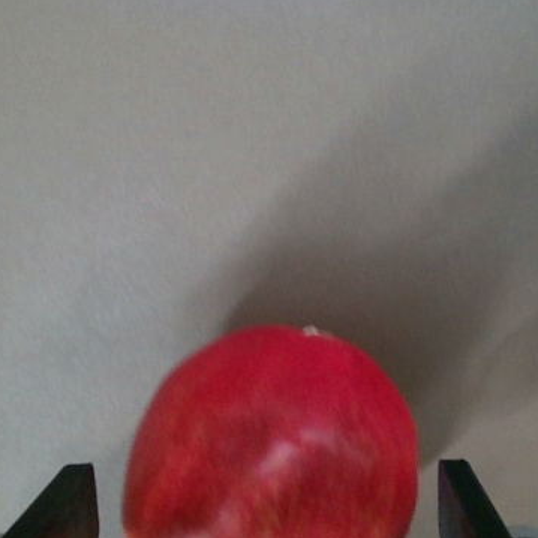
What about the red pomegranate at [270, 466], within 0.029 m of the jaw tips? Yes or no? No.
